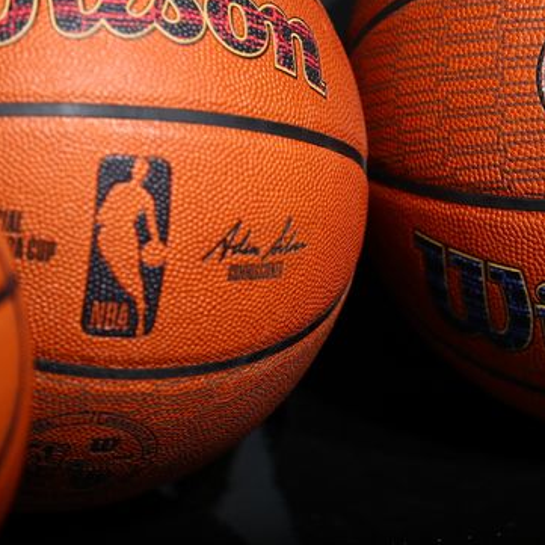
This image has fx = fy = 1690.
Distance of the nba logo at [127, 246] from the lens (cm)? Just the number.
58.4

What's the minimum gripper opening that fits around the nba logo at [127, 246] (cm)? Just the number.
2.6

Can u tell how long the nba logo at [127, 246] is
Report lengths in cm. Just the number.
6.2

